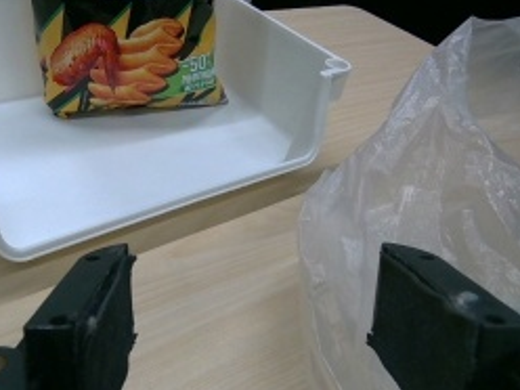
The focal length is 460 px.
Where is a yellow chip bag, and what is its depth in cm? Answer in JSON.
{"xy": [124, 40], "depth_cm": 32.7}
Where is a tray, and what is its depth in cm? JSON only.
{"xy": [22, 181], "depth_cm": 31.1}
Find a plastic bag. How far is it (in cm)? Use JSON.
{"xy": [506, 164], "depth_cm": 16.1}
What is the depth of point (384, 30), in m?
0.648
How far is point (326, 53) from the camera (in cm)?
33.4
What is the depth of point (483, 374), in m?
0.068
